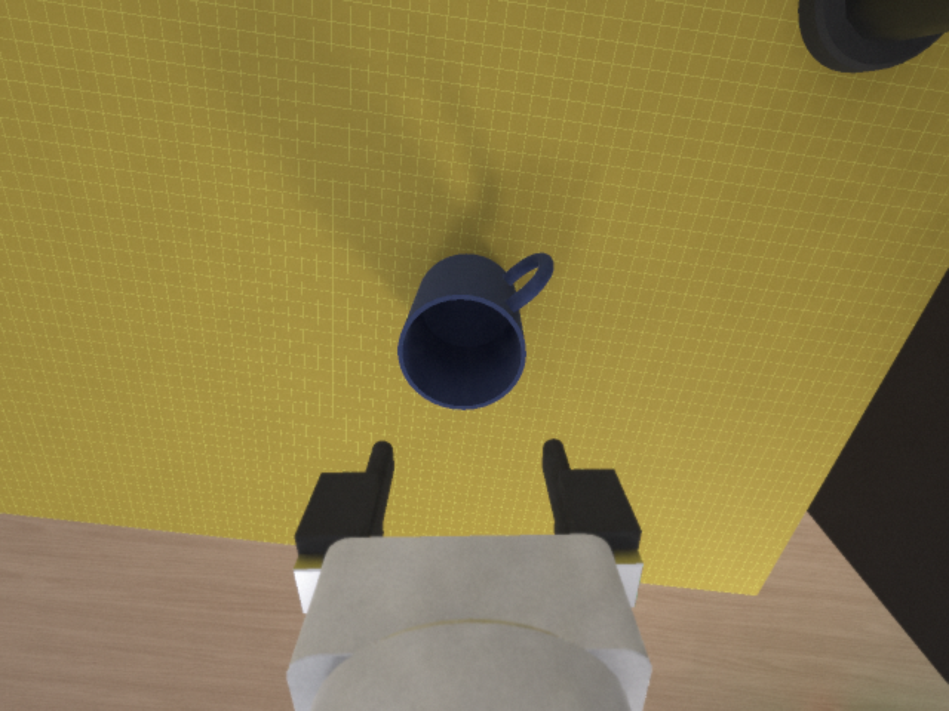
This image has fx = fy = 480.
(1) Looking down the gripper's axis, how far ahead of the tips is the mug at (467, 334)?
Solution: 21.8 centimeters.
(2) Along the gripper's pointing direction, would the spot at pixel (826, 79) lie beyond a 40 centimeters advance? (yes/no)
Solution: No.
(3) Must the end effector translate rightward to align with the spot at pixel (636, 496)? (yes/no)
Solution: Yes.
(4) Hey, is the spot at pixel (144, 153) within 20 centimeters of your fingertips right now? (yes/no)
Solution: No.
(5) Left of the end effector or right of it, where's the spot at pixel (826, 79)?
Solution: Right.
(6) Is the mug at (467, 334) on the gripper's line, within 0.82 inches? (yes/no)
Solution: No.
